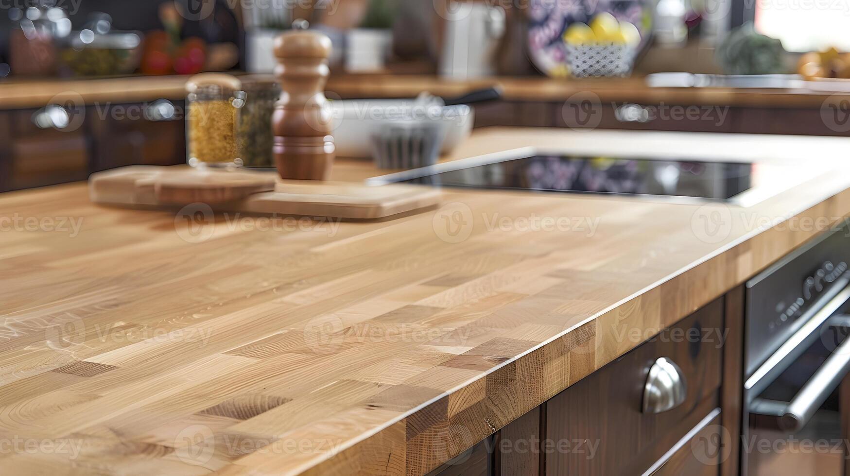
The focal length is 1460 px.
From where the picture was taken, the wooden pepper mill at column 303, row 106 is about 1.91 metres away.
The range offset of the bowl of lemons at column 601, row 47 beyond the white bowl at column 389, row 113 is 1.93 metres.
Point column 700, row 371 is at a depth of 1.60 metres.
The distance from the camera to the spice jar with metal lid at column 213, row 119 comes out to 1.95 metres.
